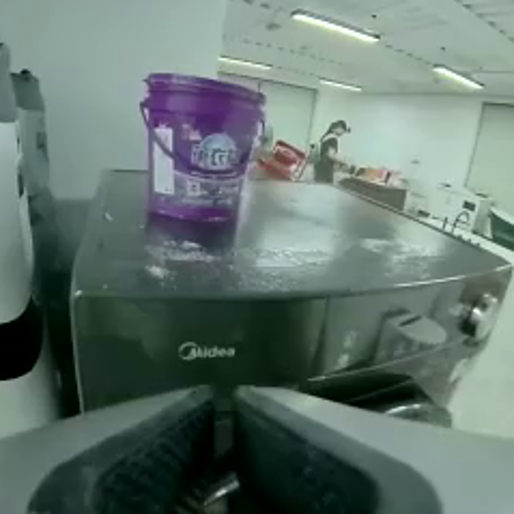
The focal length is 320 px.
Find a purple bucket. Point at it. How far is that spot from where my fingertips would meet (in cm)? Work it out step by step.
Where the fingertips would meet: at (239, 373), depth ~ 11.0 cm
Purple bucket: at (205, 123), depth ~ 38.1 cm
Forward = object depth - fingertip depth = 38.1 - 11.0 = 27.1 cm
Right of the fingertips ~ -2.3 cm
Down from the fingertips ~ -17.6 cm
Straight-line distance = sqrt(forward**2 + right**2 + down**2) = sqrt(27.1**2 + (-2.3)**2 + (-17.6)**2) = 32.4 cm
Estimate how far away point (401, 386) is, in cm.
35.0
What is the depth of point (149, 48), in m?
1.489
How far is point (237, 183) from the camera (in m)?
0.434
